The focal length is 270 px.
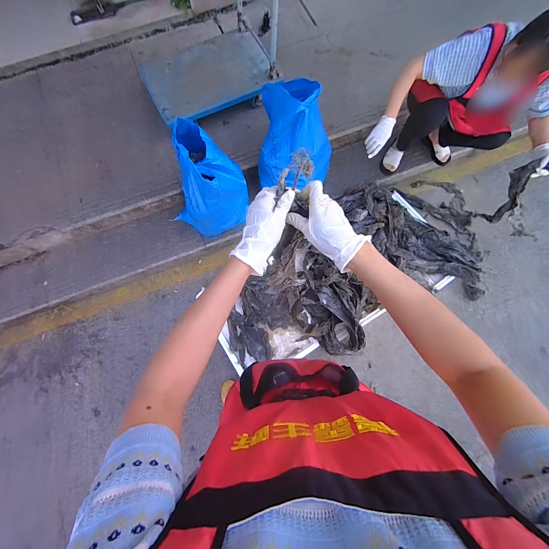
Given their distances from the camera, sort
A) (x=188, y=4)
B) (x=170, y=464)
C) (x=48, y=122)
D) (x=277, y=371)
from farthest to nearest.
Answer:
(x=188, y=4), (x=48, y=122), (x=277, y=371), (x=170, y=464)

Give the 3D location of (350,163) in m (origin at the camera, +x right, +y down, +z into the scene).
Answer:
(0.443, -0.649, 1.626)

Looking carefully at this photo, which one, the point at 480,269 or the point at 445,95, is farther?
the point at 480,269

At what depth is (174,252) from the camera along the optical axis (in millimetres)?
1493

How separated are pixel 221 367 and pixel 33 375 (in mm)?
1028

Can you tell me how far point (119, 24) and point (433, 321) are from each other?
8.044ft

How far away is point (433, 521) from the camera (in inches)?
7.28

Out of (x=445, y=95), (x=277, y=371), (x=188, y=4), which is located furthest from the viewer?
(x=188, y=4)

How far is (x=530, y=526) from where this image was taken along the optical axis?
0.177 meters

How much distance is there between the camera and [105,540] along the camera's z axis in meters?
0.174

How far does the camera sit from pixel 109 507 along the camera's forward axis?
7.58 inches

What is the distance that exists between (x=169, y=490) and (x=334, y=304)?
4.158 ft

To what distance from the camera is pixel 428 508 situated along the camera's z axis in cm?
19.1

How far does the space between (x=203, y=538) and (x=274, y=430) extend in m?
0.133

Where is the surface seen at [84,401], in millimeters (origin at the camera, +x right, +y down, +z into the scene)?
(-1036, 695, 1401)

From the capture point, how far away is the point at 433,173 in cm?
181.0

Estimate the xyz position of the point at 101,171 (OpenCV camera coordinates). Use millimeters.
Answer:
(-969, -570, 1476)

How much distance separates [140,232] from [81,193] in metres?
0.357

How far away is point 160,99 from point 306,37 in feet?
3.430

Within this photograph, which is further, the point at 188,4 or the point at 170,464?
the point at 188,4

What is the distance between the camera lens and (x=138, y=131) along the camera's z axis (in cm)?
154.8

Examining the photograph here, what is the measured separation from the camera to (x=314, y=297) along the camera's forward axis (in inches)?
56.66
